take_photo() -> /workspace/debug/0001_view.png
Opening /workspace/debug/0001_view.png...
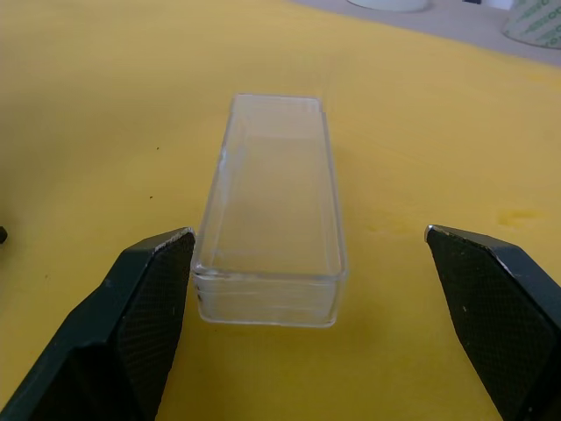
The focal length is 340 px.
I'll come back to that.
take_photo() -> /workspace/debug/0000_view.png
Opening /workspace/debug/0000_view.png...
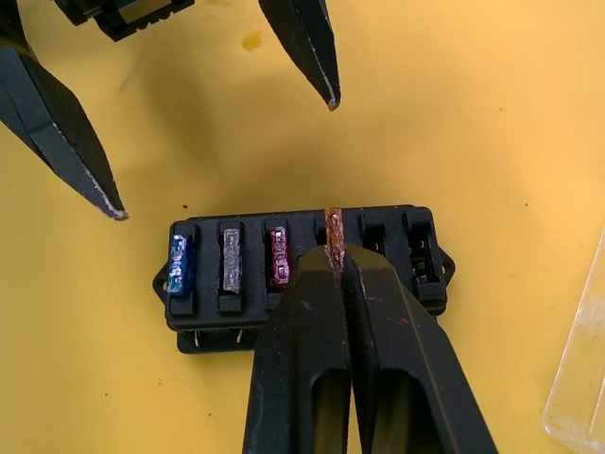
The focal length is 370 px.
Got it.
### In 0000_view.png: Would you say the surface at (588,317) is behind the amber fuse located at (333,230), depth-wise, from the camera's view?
Yes.

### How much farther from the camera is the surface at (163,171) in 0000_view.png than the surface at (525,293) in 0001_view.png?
10.0 centimetres.

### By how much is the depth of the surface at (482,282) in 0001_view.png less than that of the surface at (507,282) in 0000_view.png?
6.8 centimetres.

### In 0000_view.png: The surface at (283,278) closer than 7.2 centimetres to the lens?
No.

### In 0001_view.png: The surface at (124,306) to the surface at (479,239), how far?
About 8.0 centimetres.

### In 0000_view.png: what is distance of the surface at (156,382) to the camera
About 13.3 centimetres.

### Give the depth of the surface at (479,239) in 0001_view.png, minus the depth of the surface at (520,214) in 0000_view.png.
-6.8 centimetres.

